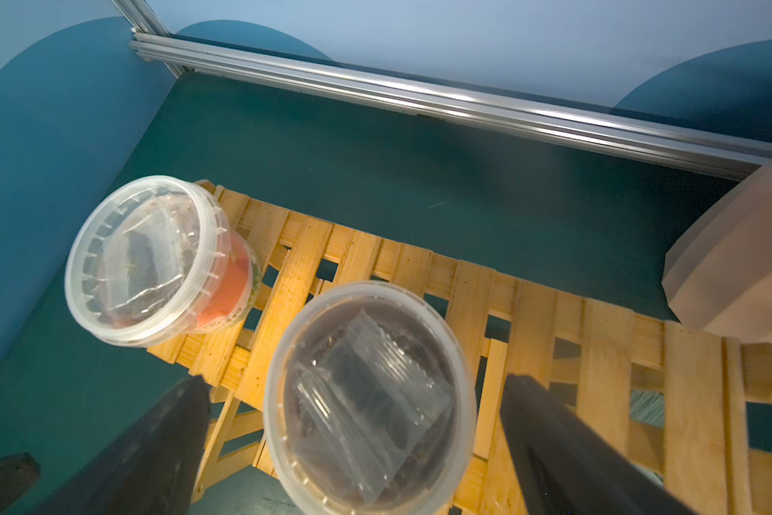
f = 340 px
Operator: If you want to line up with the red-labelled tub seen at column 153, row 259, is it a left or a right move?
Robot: Left
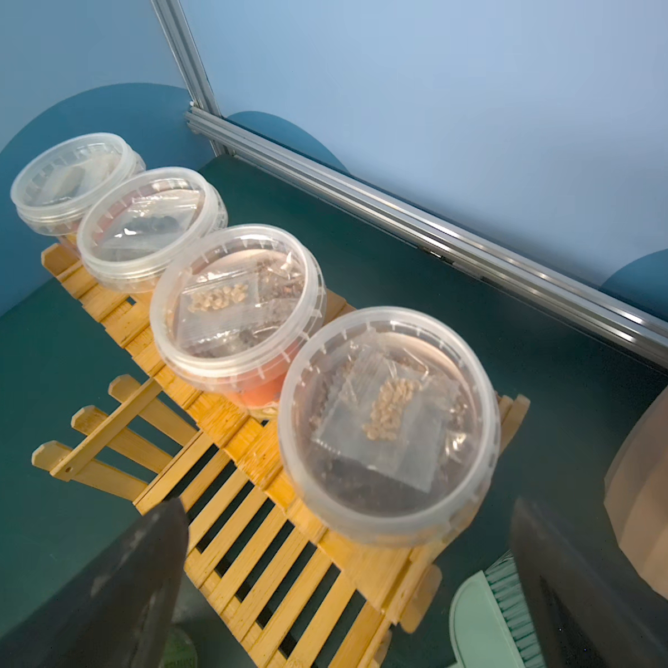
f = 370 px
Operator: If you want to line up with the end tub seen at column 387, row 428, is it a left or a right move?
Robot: Right
